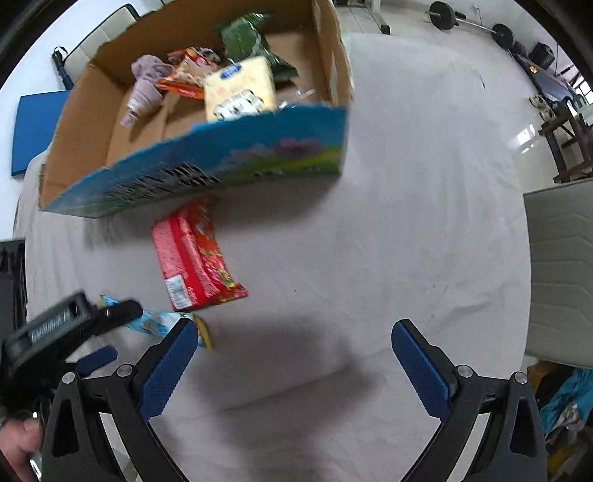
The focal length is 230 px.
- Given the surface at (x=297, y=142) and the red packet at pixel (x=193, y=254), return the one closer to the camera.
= surface at (x=297, y=142)
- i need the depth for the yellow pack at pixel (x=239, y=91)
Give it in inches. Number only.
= 6.2
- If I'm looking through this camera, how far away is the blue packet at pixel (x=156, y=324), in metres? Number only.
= 0.191
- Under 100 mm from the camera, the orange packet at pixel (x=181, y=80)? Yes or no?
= No.
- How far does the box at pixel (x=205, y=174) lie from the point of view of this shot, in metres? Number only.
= 0.163
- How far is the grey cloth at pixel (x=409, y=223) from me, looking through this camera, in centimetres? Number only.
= 17.8
